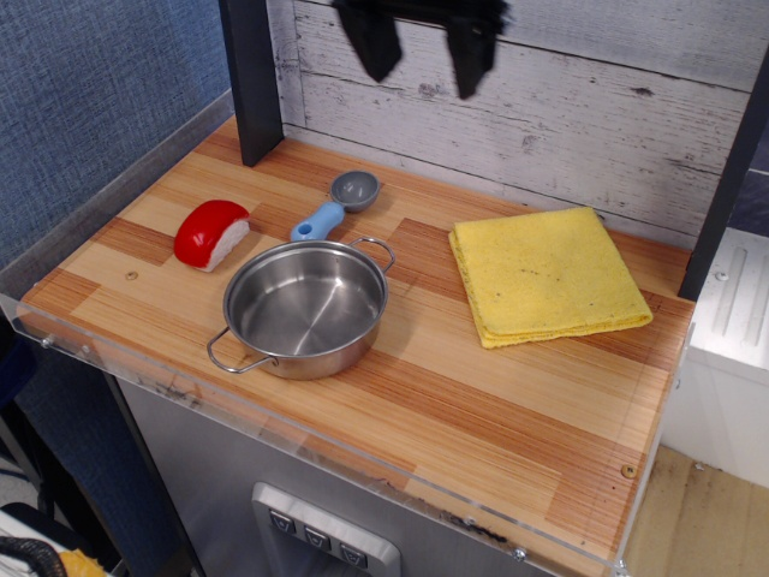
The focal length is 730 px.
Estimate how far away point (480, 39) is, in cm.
34.5
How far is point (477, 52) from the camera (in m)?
0.35
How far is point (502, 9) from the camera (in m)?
0.33
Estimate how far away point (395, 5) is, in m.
0.36
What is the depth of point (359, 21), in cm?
37.2
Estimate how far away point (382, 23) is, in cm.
38.8
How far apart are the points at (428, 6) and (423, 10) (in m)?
0.004
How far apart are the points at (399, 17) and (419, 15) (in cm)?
1.3
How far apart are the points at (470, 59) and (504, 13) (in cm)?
2.6
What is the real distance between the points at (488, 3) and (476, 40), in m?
0.02
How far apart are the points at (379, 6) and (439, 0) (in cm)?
3.4
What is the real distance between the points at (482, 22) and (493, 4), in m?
0.01
